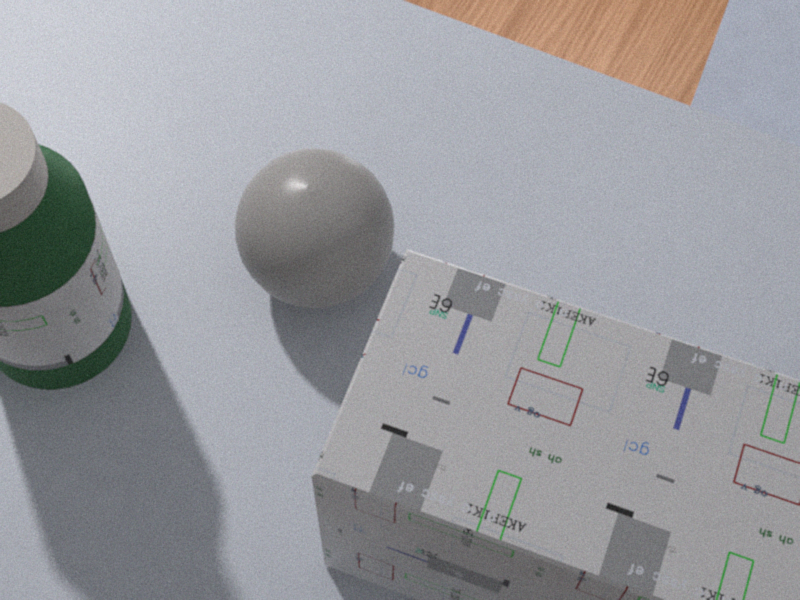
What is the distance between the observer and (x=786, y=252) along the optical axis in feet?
1.354

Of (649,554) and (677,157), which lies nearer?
(649,554)

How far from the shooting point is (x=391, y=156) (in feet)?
1.397

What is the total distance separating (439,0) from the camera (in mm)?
1168

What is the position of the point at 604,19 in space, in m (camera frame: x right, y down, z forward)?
(0.176, -0.242, 1.161)

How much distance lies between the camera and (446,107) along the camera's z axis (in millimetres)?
434

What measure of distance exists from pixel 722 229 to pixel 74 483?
8.18 inches

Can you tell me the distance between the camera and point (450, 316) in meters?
0.316

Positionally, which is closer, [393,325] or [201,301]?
[393,325]

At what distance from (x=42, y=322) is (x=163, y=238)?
0.069m

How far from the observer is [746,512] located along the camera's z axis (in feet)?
0.971

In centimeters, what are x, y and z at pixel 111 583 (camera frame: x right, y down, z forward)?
(-7.8, 7.7, 36.6)

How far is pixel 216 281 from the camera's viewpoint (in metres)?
0.406

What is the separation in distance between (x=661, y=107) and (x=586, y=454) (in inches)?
6.72

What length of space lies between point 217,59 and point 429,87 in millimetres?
70

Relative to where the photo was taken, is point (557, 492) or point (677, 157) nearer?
point (557, 492)

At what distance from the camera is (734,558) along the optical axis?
0.956 feet

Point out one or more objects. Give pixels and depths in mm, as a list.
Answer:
- ball (314, 228): 365 mm
